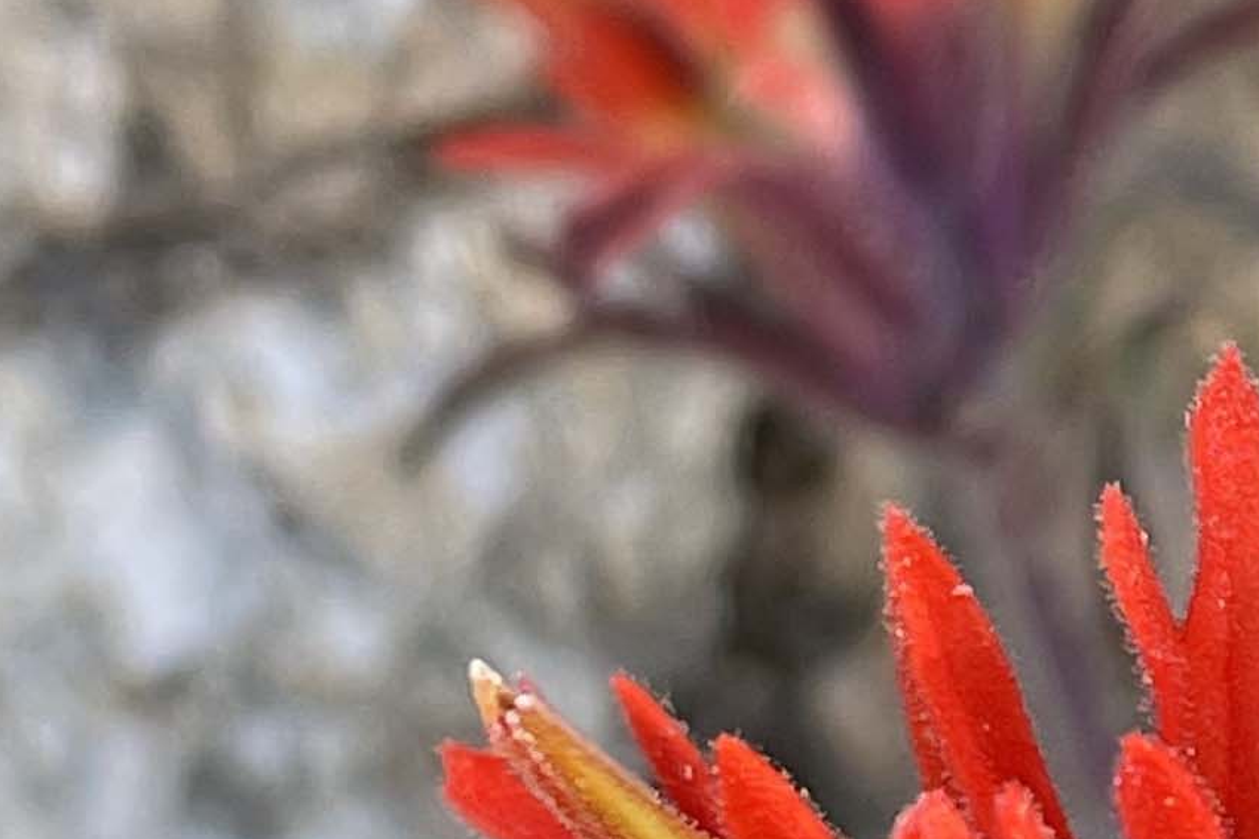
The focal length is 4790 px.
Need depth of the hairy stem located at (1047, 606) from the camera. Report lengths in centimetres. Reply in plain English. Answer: The hairy stem located at (1047, 606) lies at roughly 21.1 cm from the camera.
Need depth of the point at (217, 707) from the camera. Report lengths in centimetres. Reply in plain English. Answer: The point at (217, 707) lies at roughly 22.9 cm from the camera.
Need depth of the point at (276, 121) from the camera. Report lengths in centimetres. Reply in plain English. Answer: The point at (276, 121) lies at roughly 22.8 cm from the camera.
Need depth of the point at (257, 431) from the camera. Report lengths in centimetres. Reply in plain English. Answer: The point at (257, 431) lies at roughly 23.0 cm from the camera.
